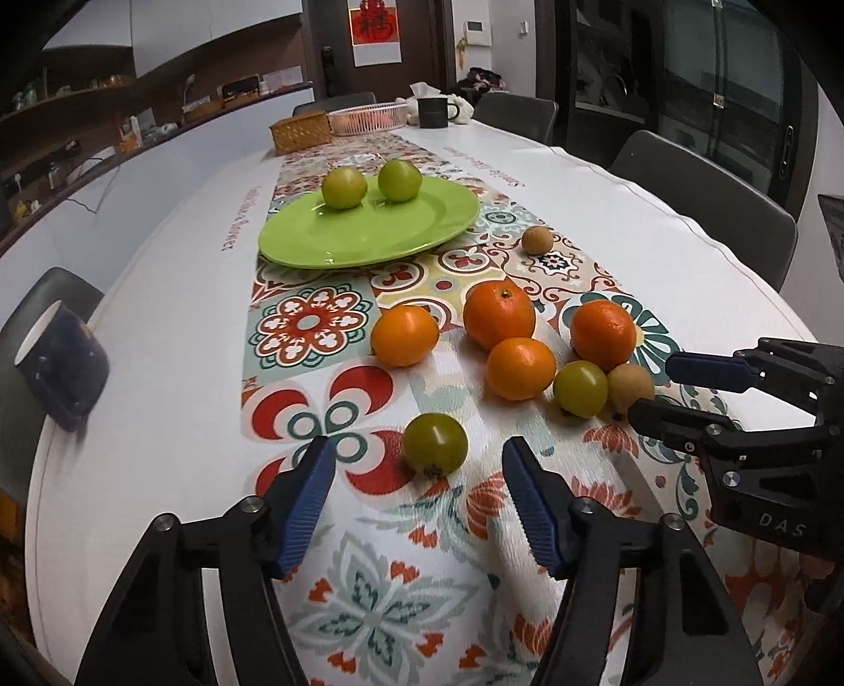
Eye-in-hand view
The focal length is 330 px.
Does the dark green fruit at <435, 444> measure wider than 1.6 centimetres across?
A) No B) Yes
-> B) Yes
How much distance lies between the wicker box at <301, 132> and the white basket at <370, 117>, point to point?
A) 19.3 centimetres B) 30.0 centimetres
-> A) 19.3 centimetres
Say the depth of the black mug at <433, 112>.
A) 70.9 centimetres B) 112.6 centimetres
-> A) 70.9 centimetres
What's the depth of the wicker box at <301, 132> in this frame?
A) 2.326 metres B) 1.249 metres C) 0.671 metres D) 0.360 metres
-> C) 0.671 metres
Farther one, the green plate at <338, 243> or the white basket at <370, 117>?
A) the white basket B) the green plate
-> A) the white basket
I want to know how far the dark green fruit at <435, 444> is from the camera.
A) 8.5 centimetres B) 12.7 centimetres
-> B) 12.7 centimetres
